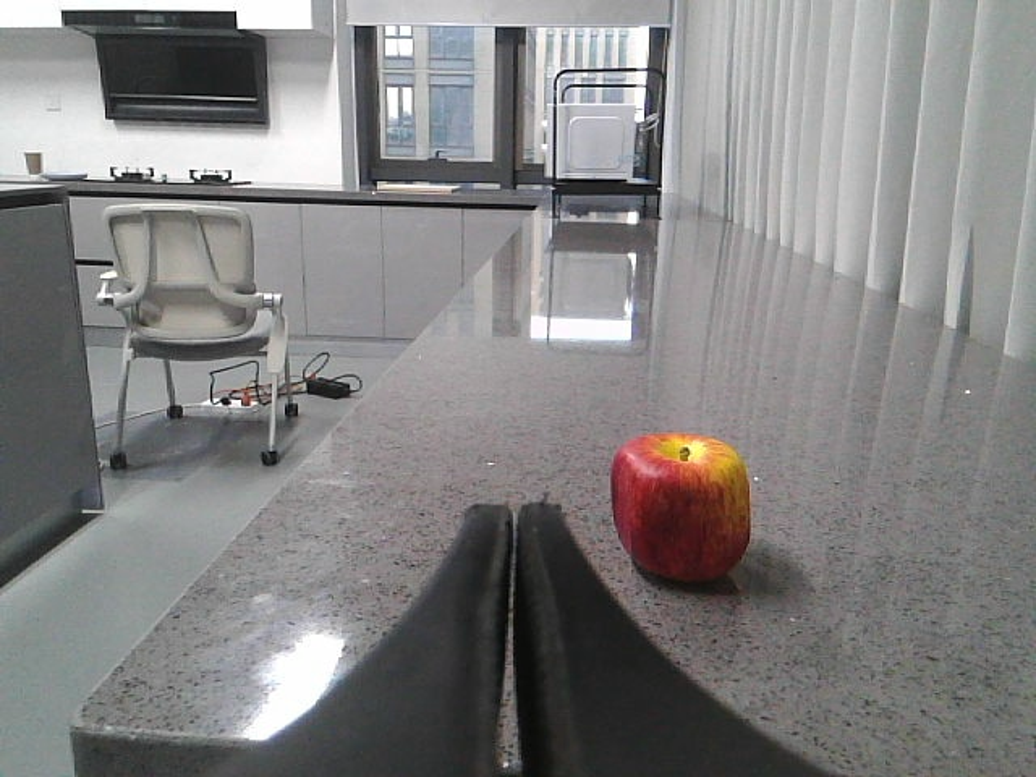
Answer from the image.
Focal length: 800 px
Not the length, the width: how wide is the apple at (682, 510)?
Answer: ~6.6 centimeters
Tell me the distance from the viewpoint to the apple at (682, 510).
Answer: ~37.5 centimeters
